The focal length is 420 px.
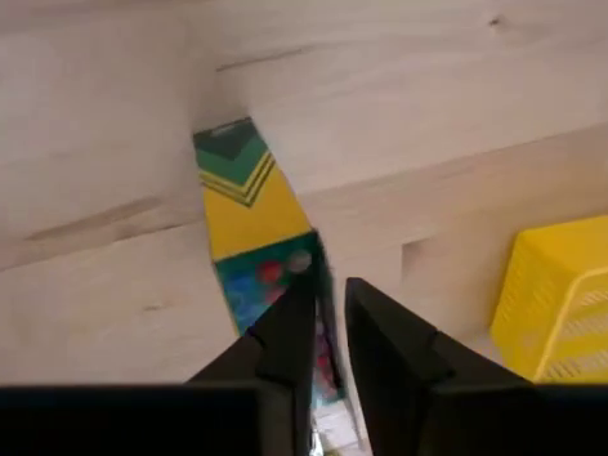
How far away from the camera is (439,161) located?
0.218m

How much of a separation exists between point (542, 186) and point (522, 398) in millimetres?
240

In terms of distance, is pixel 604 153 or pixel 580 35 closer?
pixel 580 35

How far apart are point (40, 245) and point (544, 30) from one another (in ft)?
0.828

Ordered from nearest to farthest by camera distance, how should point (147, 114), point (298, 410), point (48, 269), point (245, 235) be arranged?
point (298, 410) → point (245, 235) → point (147, 114) → point (48, 269)

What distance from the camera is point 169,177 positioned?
7.29 inches

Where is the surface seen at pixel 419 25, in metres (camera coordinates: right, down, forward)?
(0.049, -0.087, 0.179)

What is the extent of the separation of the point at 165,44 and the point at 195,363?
175mm

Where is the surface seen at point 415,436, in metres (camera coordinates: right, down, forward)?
(0.017, 0.031, 0.063)

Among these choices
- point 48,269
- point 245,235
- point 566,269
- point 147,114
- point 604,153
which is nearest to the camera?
point 245,235

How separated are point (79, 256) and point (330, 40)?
0.489ft

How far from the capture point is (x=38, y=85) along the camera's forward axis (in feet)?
0.505

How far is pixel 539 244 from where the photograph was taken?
9.51 inches

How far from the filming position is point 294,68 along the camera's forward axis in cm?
17.5

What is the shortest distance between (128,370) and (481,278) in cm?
22.3

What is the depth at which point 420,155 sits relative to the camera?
21.3cm

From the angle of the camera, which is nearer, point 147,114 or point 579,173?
point 147,114

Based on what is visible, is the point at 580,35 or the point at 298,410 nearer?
the point at 298,410

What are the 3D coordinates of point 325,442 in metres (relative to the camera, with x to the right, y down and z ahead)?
(0.016, 0.167, 0.326)

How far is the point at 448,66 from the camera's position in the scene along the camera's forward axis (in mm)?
192

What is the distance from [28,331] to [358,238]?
0.176 meters

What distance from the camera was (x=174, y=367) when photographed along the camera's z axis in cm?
24.4

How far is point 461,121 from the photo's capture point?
0.209 m
